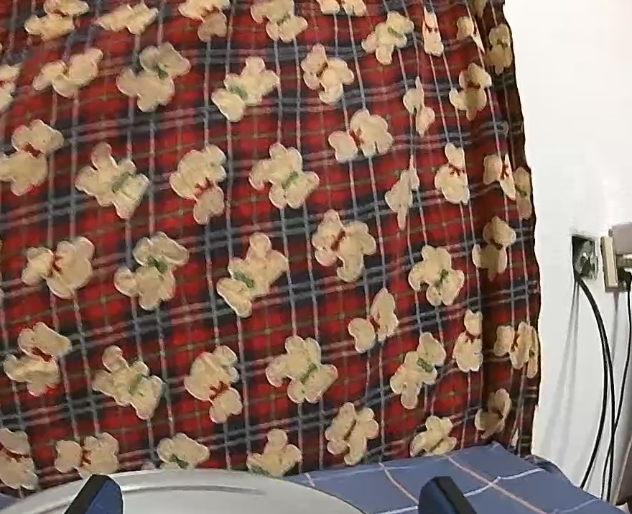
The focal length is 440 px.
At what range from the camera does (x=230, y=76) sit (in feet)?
1.540

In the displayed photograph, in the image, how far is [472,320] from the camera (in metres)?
0.544

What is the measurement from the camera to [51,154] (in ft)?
1.259

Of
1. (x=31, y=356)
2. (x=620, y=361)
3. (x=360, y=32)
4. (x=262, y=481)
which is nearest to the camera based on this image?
(x=262, y=481)

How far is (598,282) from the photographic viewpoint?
642 mm

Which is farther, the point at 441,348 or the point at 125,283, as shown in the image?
the point at 441,348

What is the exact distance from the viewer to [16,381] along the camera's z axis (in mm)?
361

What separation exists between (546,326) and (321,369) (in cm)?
36.8

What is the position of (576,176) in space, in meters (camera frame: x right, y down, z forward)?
(0.441, -0.161, 0.655)

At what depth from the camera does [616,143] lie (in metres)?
0.706

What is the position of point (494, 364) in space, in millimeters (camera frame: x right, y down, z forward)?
(236, 128, 533)

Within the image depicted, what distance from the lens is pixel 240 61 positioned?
47.5cm

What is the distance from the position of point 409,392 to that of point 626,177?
0.635 metres

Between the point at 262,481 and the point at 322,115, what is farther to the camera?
the point at 322,115

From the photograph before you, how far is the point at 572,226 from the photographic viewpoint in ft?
2.090

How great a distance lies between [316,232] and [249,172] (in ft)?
0.318

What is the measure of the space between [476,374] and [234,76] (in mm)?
469

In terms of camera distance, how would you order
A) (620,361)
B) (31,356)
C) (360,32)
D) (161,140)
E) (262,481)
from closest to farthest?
1. (262,481)
2. (31,356)
3. (161,140)
4. (360,32)
5. (620,361)

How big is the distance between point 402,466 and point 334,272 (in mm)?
240

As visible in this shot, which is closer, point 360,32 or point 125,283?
point 125,283

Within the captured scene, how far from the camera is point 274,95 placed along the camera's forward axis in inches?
19.12

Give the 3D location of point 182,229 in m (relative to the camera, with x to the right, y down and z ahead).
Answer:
(-0.134, -0.031, 0.436)

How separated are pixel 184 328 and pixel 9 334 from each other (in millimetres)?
186
